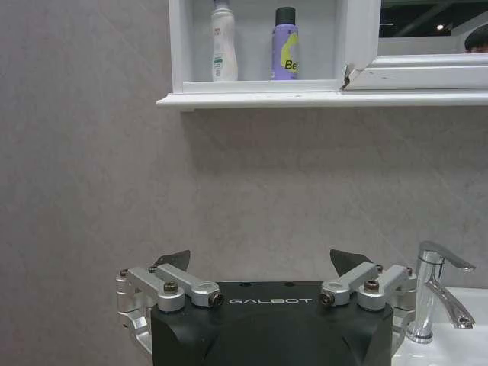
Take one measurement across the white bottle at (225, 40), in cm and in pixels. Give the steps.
True size ≈ 3.7 cm
Edges: (213, 40), (234, 40)
Size in pixels = 234 − 213 = 21 px
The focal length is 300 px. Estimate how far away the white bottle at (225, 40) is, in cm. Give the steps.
Depth = focal length × true size ÷ size in pixels = 300 × 3.7 ÷ 21 = 52.9 cm
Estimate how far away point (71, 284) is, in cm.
71.5
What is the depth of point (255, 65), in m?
0.58
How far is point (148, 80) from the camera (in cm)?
60.5
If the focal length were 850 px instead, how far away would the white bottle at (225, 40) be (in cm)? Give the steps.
Depth = focal length × true size ÷ size in pixels = 850 × 3.7 ÷ 21 = 149.8 cm
